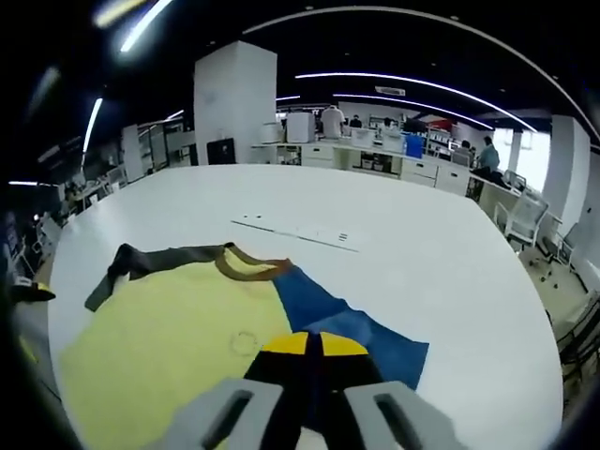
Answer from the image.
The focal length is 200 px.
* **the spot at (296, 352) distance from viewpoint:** 83 millimetres
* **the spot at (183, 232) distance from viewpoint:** 387 millimetres
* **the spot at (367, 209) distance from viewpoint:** 480 millimetres
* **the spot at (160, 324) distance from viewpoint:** 177 millimetres
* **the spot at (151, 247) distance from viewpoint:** 334 millimetres
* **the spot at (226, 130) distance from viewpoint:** 2341 millimetres
